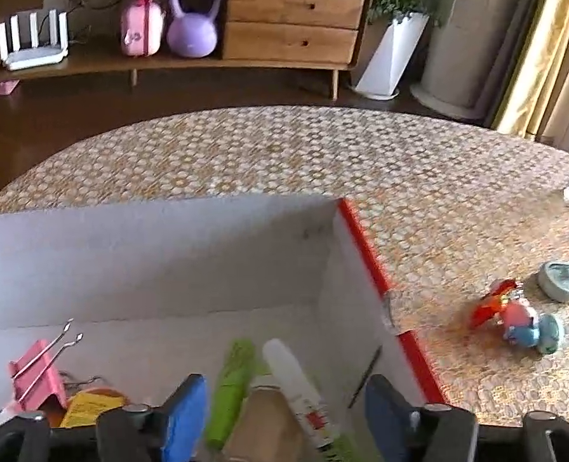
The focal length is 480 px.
the camera and the patterned round table near x=482, y=179 less than 10 in apart?
A: Yes
B: No
-> B
Looking from the camera, how much further away is the pale green heart-shaped case near x=567, y=280 than the spot at pixel x=364, y=363?
A: 3.0 in
B: 6.2 in
-> B
ok so the spot at pixel x=120, y=141 and the spot at pixel x=180, y=106, which one is further away from the camera in this shot
A: the spot at pixel x=120, y=141
B: the spot at pixel x=180, y=106
-> B
Hey, which is nearer the camera, the spot at pixel x=8, y=114 or the spot at pixel x=503, y=419?
A: the spot at pixel x=503, y=419
B: the spot at pixel x=8, y=114
-> A
